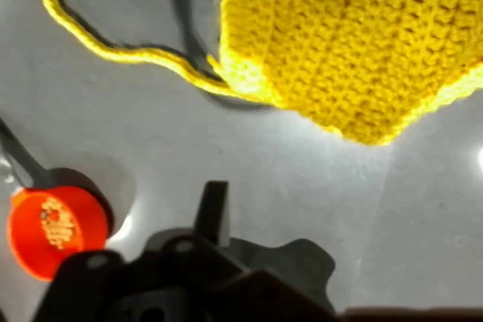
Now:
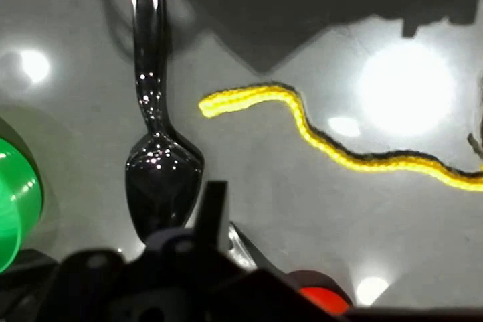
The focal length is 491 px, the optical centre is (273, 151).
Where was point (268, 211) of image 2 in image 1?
[25, 97]
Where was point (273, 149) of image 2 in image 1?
[26, 26]
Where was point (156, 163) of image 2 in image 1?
out of view
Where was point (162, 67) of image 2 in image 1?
out of view
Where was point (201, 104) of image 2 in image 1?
out of view
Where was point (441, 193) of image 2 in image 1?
[193, 94]
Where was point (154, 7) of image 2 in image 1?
out of view
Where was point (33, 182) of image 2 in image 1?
out of view
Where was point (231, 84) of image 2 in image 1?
out of view
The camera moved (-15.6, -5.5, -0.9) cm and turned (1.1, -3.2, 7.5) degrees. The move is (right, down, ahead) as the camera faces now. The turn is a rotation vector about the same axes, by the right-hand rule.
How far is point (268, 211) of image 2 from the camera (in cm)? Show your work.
Match in image 1: (25, 97)
Lens distortion: small
Without the rotation = (25, 97) rotated by (-1.1, 3.2, -7.5) degrees = (55, 138)
Disparity in x = 55 - 268 = -213 px
Pixels from centre = 55 - 273 = -218 px
Depth = (focal length * move right - pixels from centre * move ahead) / disparity = (491 * (-15.6) - (-218) * (-0.9)) / (-213) = (-7659.6 - 196.2) / (-213) = -7855.8 / (-213) = 36.9 cm
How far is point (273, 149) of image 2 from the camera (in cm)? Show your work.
Match in image 1: (26, 26)
Lens distortion: small
Without the rotation = (26, 26) rotated by (-1.1, 3.2, -7.5) degrees = (47, 70)
Disparity in x = 47 - 273 = -226 px
Pixels from centre = 47 - 273 = -226 px
Depth = (focal length * move right - pixels from centre * move ahead) / disparity = (491 * (-15.6) - (-226) * (-0.9)) / (-226) = (-7659.6 - 203.4) / (-226) = -7863 / (-226) = 34.8 cm
